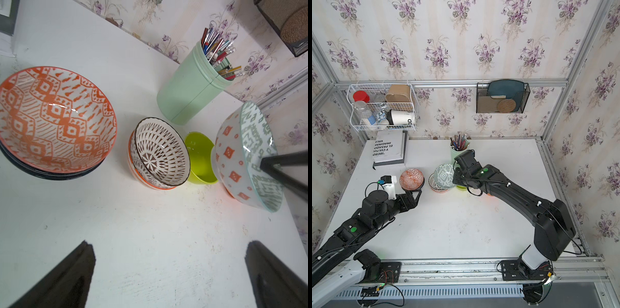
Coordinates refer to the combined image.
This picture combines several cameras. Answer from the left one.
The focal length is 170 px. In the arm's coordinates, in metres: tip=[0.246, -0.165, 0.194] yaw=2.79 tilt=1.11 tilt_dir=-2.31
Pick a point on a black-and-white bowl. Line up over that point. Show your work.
Black-and-white bowl: at (158, 152)
Spot straight below the gripper: (85, 253)
Offset right in the image ≈ 0.085 m
Offset up in the image ≈ 0.155 m
Image right, in the arm's axes = (cos(yaw), sin(yaw)) = (cos(2.79), sin(2.79)) = (-0.939, 0.344)
Image up, in the arm's axes = (-sin(yaw), cos(yaw)) = (-0.344, -0.939)
Move = offset right · image right + offset up · image up = 0.085 · (-0.939, 0.344) + 0.155 · (-0.344, -0.939) = (-0.133, -0.116) m
Goal = tip + move = (0.246, -0.165) + (-0.133, -0.116) = (0.113, -0.281) m
Length of the move = √((-0.133)² + (-0.116)²) = 0.176 m
Lined up already (within 0.02 m)? 0.176 ≥ 0.02, so no
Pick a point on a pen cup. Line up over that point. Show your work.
Pen cup: at (192, 88)
Spot straight below the gripper: (85, 253)
Offset right in the image ≈ 0.116 m
Offset up in the image ≈ 0.276 m
Image right, in the arm's axes = (cos(yaw), sin(yaw)) = (cos(2.79), sin(2.79)) = (-0.939, 0.344)
Image up, in the arm's axes = (-sin(yaw), cos(yaw)) = (-0.344, -0.939)
Move = offset right · image right + offset up · image up = 0.116 · (-0.939, 0.344) + 0.276 · (-0.344, -0.939) = (-0.204, -0.219) m
Goal = tip + move = (0.246, -0.165) + (-0.204, -0.219) = (0.042, -0.384) m
Length of the move = √((-0.204)² + (-0.219)²) = 0.299 m
Lined up already (within 0.02 m)? 0.299 ≥ 0.02, so no
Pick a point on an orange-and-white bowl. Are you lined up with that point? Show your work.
Orange-and-white bowl: at (53, 120)
Spot straight below the gripper: (85, 253)
Offset right in the image ≈ -0.082 m
Offset up in the image ≈ 0.142 m
Image right, in the arm's axes = (cos(yaw), sin(yaw)) = (cos(2.79), sin(2.79)) = (-0.939, 0.344)
Image up, in the arm's axes = (-sin(yaw), cos(yaw)) = (-0.344, -0.939)
Move = offset right · image right + offset up · image up = -0.082 · (-0.939, 0.344) + 0.142 · (-0.344, -0.939) = (0.028, -0.162) m
Goal = tip + move = (0.246, -0.165) + (0.028, -0.162) = (0.274, -0.327) m
Length of the move = √(0.028² + (-0.162)²) = 0.164 m
Lined up (within 0.02 m)? 0.164 ≥ 0.02, so no
